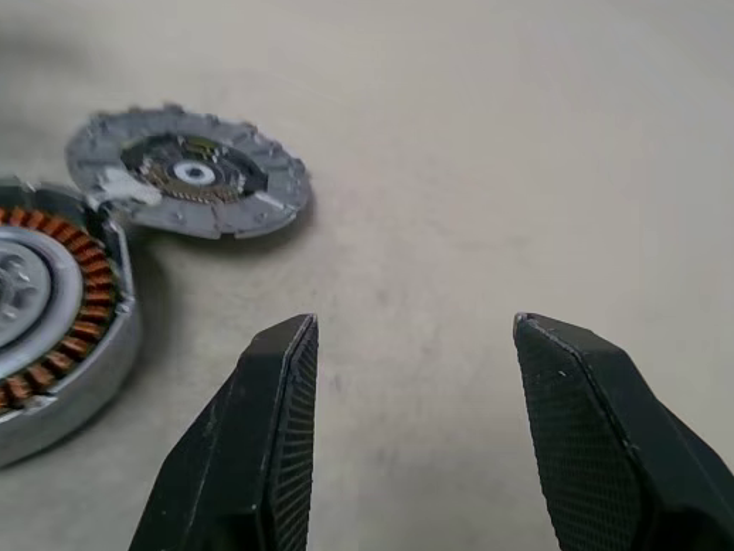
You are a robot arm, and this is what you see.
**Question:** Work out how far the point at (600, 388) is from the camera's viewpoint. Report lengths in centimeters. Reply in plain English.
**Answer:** Measured from the camera, the point at (600, 388) is 7.1 cm away.

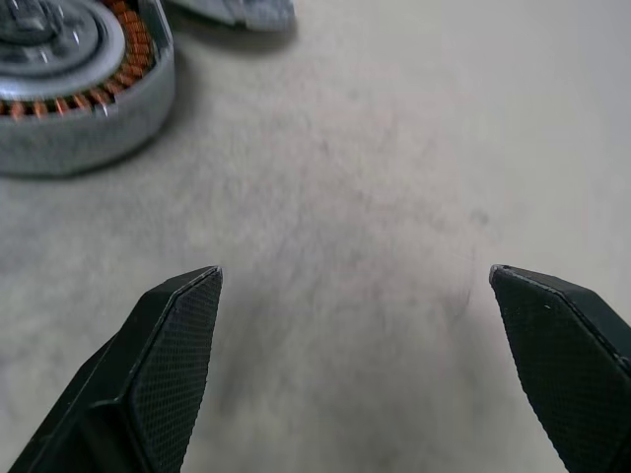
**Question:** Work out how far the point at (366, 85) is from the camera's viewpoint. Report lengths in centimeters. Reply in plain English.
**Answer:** Measured from the camera, the point at (366, 85) is 20.1 cm away.

